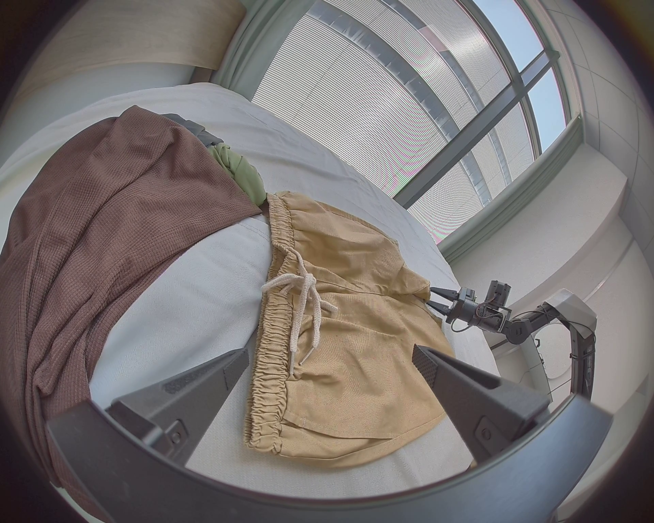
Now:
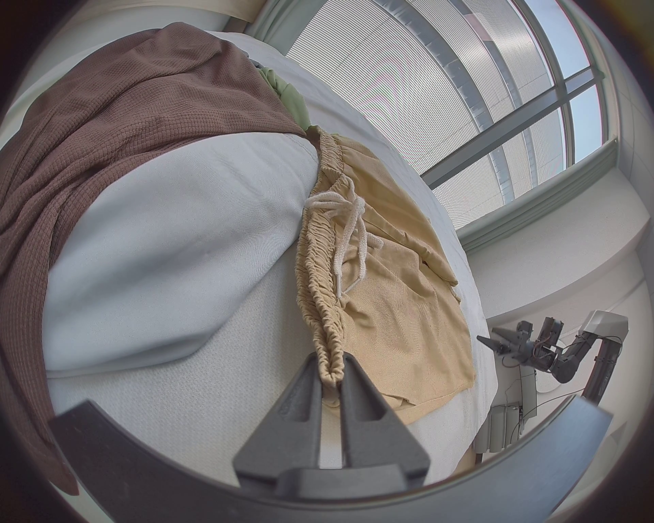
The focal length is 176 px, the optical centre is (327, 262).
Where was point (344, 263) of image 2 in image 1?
[302, 334]
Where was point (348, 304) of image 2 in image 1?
[304, 374]
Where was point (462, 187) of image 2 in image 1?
[438, 198]
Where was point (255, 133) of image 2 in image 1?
[210, 237]
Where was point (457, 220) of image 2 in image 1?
[439, 231]
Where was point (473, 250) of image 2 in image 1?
[457, 258]
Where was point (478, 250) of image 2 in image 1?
[462, 258]
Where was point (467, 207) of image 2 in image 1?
[447, 216]
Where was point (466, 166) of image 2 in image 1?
[438, 178]
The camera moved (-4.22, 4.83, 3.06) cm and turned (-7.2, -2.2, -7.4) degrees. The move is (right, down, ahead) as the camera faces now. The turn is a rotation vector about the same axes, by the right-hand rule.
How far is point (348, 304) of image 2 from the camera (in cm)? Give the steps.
Same point in image 1: (304, 374)
Lens distortion: too large to triangulate
Depth ≈ 13.3 cm
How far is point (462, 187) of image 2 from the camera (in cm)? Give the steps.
Same point in image 1: (438, 198)
Lens distortion: too large to triangulate
Depth ≈ 120.3 cm
